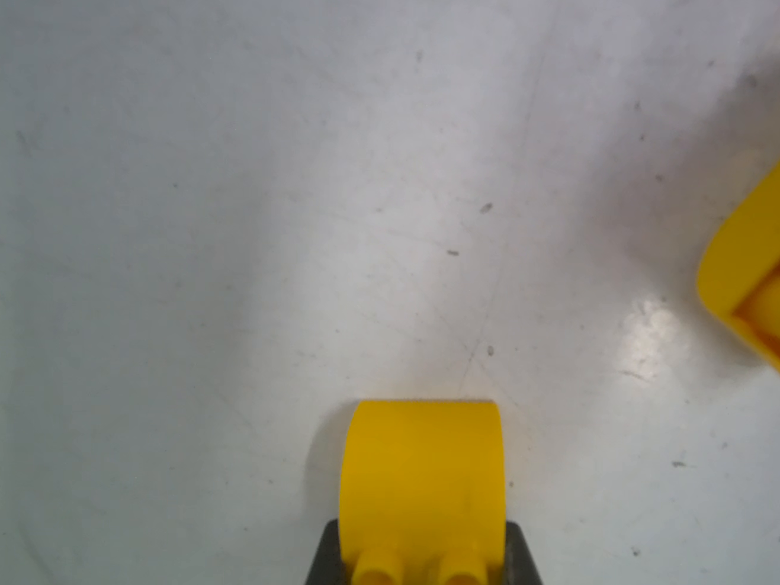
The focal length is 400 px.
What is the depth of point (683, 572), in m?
0.096
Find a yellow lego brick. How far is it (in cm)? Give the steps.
Position in the image: (423, 459)
Edge pixels: (340, 535), (504, 535)
Span in the image = 504 - 340 = 164 px
Physical span: about 3.0 cm
Depth = focal length * physical span / span in the image = 400 * 3.0 / 164 = 7.3 cm
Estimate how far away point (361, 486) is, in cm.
7.4
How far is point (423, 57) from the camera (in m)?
0.069
